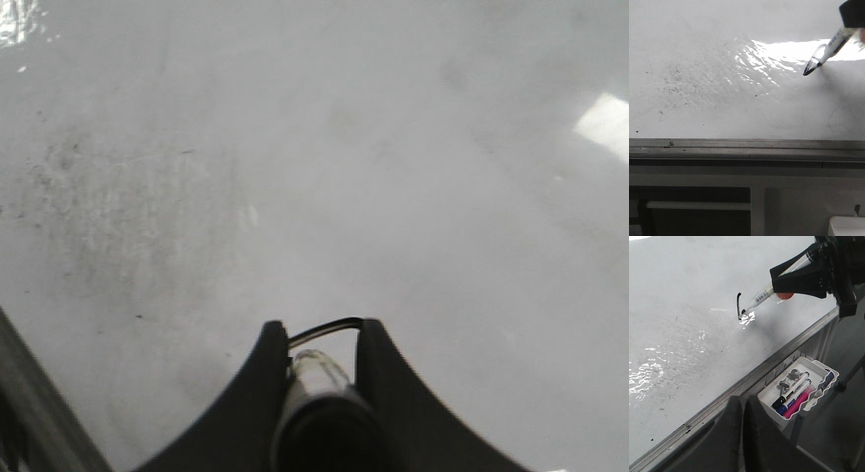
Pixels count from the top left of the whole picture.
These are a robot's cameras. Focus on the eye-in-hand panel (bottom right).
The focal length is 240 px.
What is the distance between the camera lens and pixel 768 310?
16.77 inches

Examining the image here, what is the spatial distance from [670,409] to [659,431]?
0.026 meters

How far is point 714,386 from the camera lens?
0.334 m

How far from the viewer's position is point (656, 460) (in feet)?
0.876

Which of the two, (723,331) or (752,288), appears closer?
(723,331)

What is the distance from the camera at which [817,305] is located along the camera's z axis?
524mm

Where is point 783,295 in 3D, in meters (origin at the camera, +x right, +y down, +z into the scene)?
(0.053, -0.085, 0.351)

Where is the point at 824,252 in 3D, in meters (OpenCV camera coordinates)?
(0.095, -0.124, 0.295)

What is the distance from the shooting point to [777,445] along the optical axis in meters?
0.074

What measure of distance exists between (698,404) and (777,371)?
292 mm

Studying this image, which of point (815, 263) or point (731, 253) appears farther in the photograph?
point (731, 253)

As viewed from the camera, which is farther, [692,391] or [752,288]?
[752,288]

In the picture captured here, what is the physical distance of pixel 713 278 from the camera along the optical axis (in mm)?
359

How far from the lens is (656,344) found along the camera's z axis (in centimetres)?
29.2

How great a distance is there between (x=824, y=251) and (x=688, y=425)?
26.9cm

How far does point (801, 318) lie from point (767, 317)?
96 mm

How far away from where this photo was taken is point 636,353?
0.905 ft

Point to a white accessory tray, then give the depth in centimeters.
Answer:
(798,393), 55.8 centimeters
